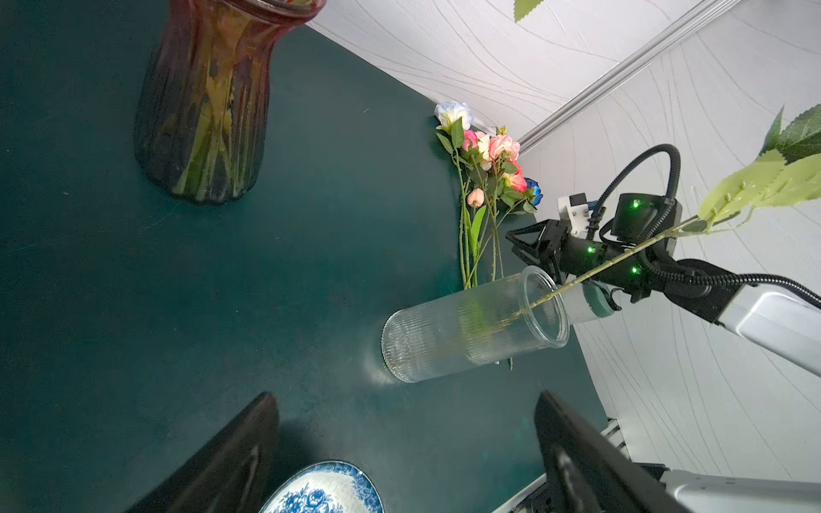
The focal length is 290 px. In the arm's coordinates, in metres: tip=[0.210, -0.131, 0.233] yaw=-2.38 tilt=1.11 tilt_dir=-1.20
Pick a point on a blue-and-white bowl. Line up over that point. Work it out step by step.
Blue-and-white bowl: pixel (329, 487)
Spot straight below the gripper: (250, 417)
Gap right in the image ≈ 0.069 m
Gap up in the image ≈ -0.049 m
Image right, in the arm's axes = (cos(yaw), sin(yaw)) = (cos(-2.38), sin(-2.38)) = (-0.724, -0.690)
Image up, in the arm's axes = (-sin(yaw), cos(yaw)) = (0.690, -0.724)
Move = gap right * image right + gap up * image up = 0.069 * (-0.724, -0.690) + (-0.049) * (0.690, -0.724) = (-0.084, -0.012) m
Goal = tip + move = (0.210, -0.131) + (-0.084, -0.012) = (0.126, -0.143) m
Length of the move = sqrt((-0.084)^2 + (-0.012)^2) = 0.085 m
Lined up before moving (within 0.02 m)? 0.085 >= 0.02, so no
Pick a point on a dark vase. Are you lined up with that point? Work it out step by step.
Dark vase: pixel (203, 100)
Spot straight below the gripper: (250, 417)
Gap right in the image ≈ -0.103 m
Gap up in the image ≈ 0.193 m
Image right, in the arm's axes = (cos(yaw), sin(yaw)) = (cos(-2.38), sin(-2.38)) = (-0.724, -0.690)
Image up, in the arm's axes = (-sin(yaw), cos(yaw)) = (0.690, -0.724)
Move = gap right * image right + gap up * image up = -0.103 * (-0.724, -0.690) + 0.193 * (0.690, -0.724) = (0.208, -0.069) m
Goal = tip + move = (0.210, -0.131) + (0.208, -0.069) = (0.418, -0.200) m
Length of the move = sqrt(0.208^2 + (-0.069)^2) = 0.219 m
Lined up (within 0.02 m)? 0.219 >= 0.02, so no
